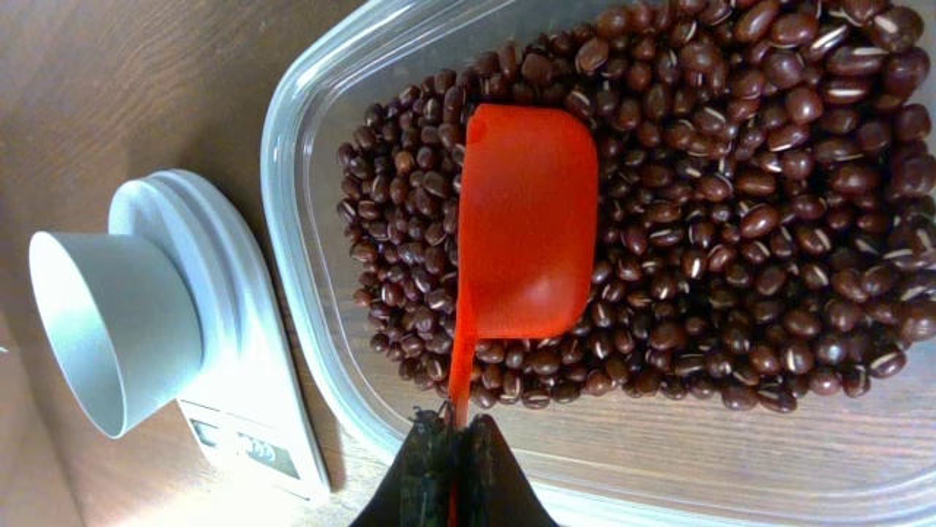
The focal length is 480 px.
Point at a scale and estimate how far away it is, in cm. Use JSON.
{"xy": [242, 404], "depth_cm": 30.0}
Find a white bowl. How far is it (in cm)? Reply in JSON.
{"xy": [108, 287], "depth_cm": 23.1}
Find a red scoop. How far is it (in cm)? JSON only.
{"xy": [528, 210], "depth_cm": 9.8}
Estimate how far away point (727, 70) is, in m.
0.092
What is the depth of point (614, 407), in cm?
17.2
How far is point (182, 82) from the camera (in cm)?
29.6
